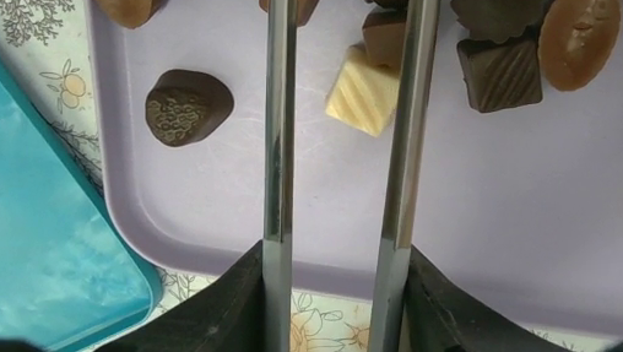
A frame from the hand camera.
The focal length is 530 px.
Q: How far is pixel <112, 160> from me, looking through this camera, in cm? Answer in JSON.
A: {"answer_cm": 23.4}
Q: ok so pixel <248, 55> and pixel <39, 266>, which one is further away from the camera in this shot
Answer in JSON.
A: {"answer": "pixel <39, 266>"}
Q: Out of pixel <253, 38> and pixel <418, 84>, which is closer in? Answer in JSON.
A: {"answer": "pixel <418, 84>"}
Q: distance camera pixel <21, 296>
(Unit: cm) Answer in JSON.
A: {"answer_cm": 28.9}
Q: Tell me if pixel <167, 323> is nearer to the camera than 3.5 centimetres. Answer in JSON.
A: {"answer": false}
